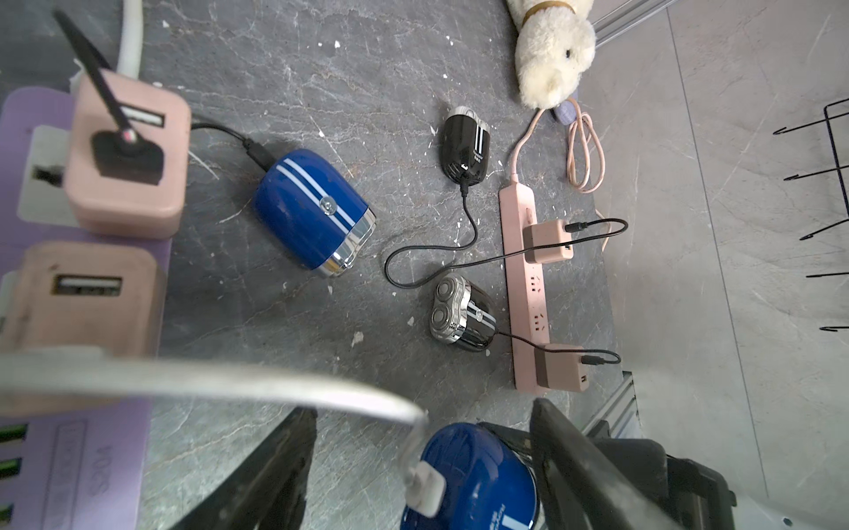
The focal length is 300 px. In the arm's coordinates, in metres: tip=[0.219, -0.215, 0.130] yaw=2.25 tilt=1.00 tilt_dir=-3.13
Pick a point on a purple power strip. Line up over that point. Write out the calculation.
Purple power strip: pixel (75, 488)
Where the gripper would land: (286, 382)
Error right in the image ~ -0.077 m
Error up in the image ~ -0.022 m
Image right, in the arm's axes = (cos(yaw), sin(yaw)) = (cos(2.25), sin(2.25)) = (-0.628, 0.778)
Image up, in the arm's axes = (-sin(yaw), cos(yaw)) = (-0.778, -0.628)
Move = error right * image right + error up * image up = -0.077 * (-0.628, 0.778) + (-0.022) * (-0.778, -0.628) = (0.065, -0.046) m
New position = tip + move = (0.219, -0.215) + (0.065, -0.046) = (0.284, -0.261) m
Length of the move = sqrt(0.065**2 + (-0.046)**2) = 0.080 m
Lined up to begin with (within 0.02 m)? 0.080 >= 0.02, so no
